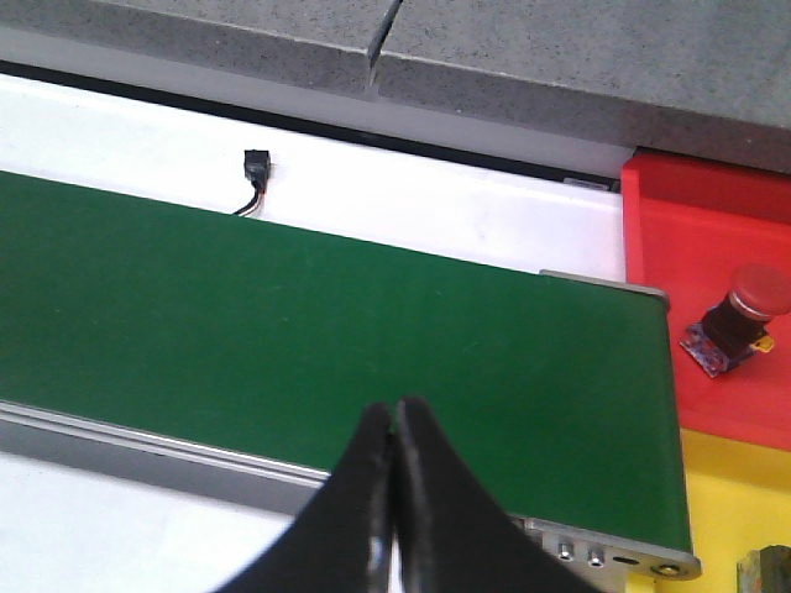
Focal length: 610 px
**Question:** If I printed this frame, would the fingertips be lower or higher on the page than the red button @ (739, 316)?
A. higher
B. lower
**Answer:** B. lower

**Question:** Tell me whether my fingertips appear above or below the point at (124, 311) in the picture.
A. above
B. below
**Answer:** B. below

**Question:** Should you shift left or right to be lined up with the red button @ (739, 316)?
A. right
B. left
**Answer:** A. right

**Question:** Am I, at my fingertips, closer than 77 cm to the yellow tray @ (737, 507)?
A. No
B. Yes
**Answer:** B. Yes

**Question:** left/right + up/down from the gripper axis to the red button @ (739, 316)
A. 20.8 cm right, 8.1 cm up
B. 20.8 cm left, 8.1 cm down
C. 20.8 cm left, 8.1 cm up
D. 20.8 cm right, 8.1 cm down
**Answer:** D. 20.8 cm right, 8.1 cm down

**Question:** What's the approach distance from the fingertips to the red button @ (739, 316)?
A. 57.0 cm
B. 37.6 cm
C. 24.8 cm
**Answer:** C. 24.8 cm

